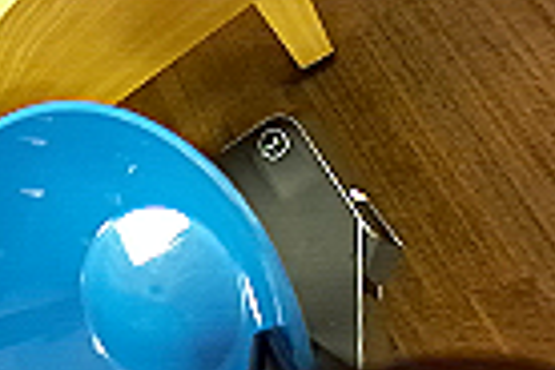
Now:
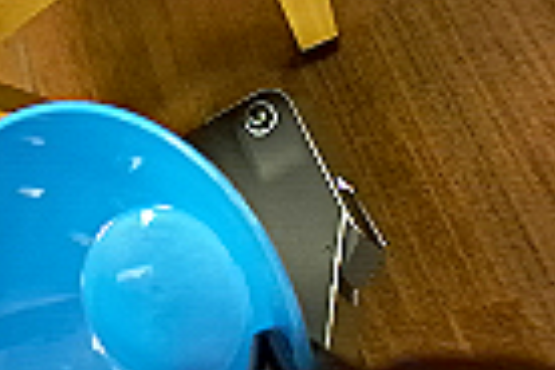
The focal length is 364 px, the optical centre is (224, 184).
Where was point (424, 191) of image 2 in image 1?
[432, 184]
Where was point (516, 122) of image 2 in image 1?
[511, 112]
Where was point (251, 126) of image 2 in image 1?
[265, 151]
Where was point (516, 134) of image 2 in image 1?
[512, 123]
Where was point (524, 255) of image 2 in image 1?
[533, 233]
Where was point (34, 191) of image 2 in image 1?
moved
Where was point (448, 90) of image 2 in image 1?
[443, 89]
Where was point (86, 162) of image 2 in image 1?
moved
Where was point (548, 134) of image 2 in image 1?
[542, 120]
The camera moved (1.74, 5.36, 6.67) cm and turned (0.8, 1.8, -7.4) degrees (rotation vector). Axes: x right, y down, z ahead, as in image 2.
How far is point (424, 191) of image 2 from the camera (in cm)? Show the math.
Match in image 1: (432, 184)
Lens distortion: small
Corrected for the turn = (432, 184) rotated by (-0.8, -1.8, 7.4) degrees = (415, 215)
Parallax in y = 215 - 191 = 24 px
Pixels from centre = 215 - 184 = 31 px
Depth = (focal length · move down - pixels from centre · move ahead) / parallax = (364 · 5.36 - 31 · 6.67) / 24 = (1951.04 - 206.77) / 24 = 1744.27 / 24 = 72.7 cm
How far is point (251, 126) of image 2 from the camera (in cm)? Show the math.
Match in image 1: (265, 151)
Lens distortion: small
Corrected for the turn = (265, 151) rotated by (-0.8, -1.8, 7.4) degrees = (257, 161)
Parallax in y = 161 - 126 = 35 px
Pixels from centre = 161 - 184 = -23 px
Depth = (focal length · move down - pixels from centre · move ahead) / parallax = (364 · 5.36 - (-23) · 6.67) / 35 = (1951.04 - (-153.41)) / 35 = 2104.45 / 35 = 60.1 cm
